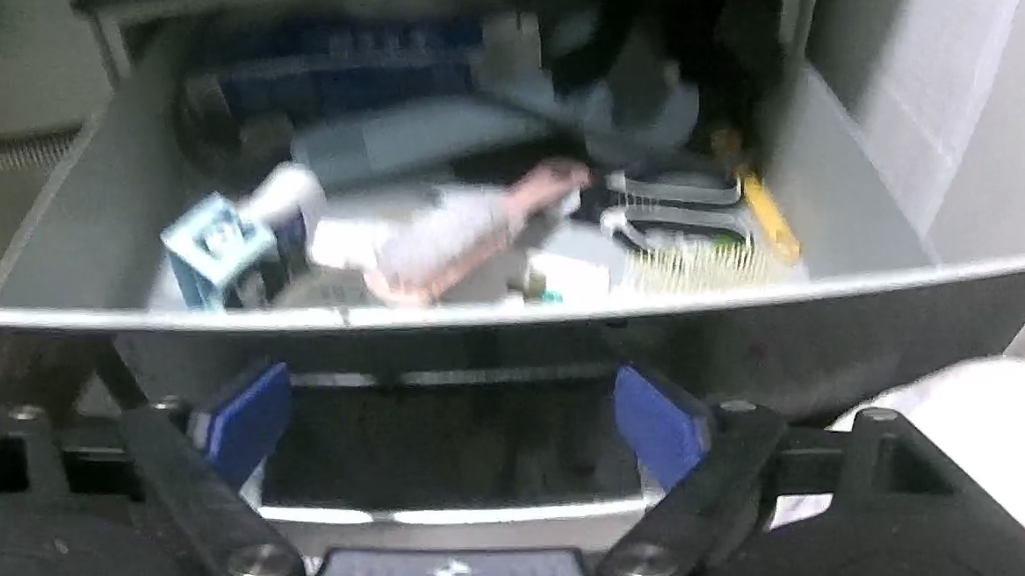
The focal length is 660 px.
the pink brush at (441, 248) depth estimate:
28.7 centimeters.
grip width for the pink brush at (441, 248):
2.9 centimeters.
